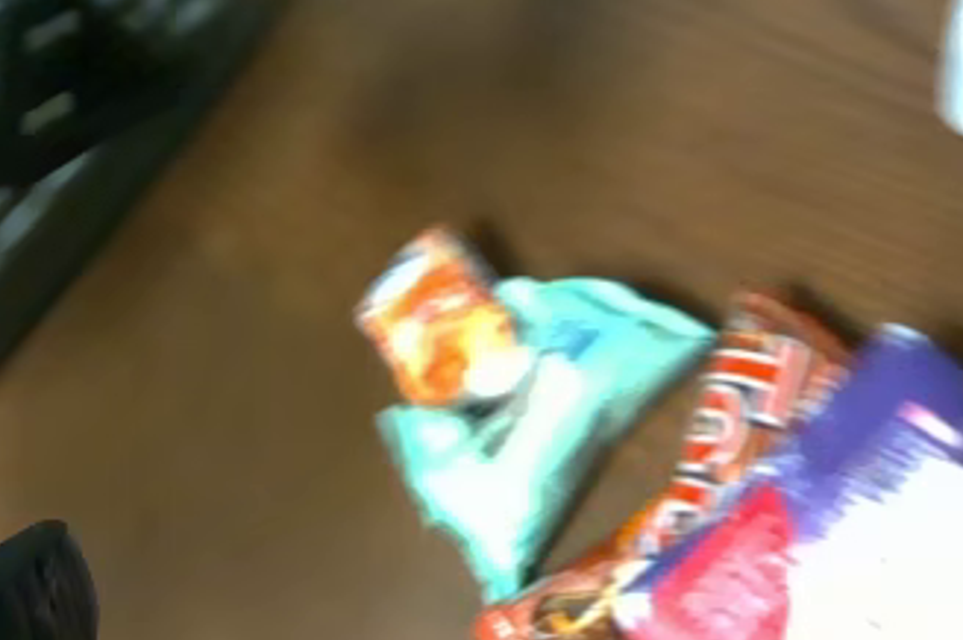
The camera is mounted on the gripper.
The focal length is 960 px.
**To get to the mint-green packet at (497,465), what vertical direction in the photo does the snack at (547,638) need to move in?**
Up.

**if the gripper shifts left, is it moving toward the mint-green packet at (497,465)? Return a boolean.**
True

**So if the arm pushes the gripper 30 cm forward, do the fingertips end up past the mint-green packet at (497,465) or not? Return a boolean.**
True

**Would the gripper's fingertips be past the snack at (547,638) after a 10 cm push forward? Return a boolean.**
False

